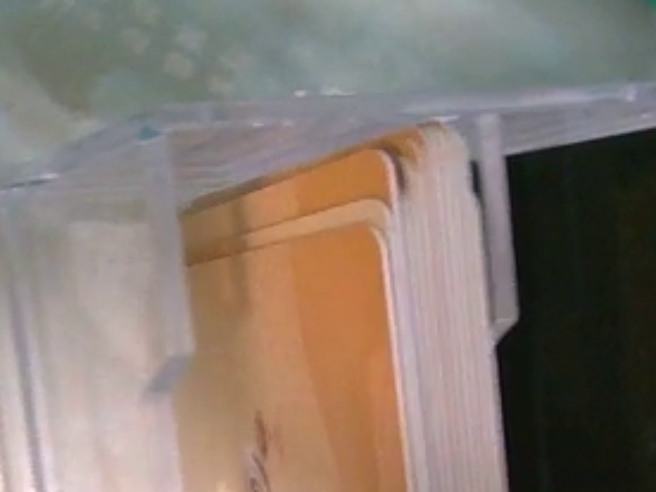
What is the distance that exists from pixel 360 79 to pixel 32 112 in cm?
4.7

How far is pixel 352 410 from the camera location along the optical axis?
3.19 inches

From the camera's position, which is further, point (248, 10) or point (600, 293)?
point (248, 10)

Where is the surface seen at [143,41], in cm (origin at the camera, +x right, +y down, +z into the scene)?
(-2.5, -2.8, 14.0)

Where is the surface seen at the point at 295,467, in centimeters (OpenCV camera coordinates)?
(-0.3, 2.2, 9.0)

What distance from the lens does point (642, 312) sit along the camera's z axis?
83 mm

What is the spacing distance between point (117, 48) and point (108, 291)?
0.111 feet

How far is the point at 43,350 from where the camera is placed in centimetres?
13.2

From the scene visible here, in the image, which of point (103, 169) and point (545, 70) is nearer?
point (103, 169)

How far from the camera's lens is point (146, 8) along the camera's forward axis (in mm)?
141

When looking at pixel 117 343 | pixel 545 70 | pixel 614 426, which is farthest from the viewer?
pixel 545 70

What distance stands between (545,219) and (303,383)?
0.090ft

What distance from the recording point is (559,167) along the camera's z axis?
0.087m

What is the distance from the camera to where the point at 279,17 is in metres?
0.146

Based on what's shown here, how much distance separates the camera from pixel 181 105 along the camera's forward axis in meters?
0.141

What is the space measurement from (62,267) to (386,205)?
7.0 centimetres

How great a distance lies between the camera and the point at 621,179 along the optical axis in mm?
84
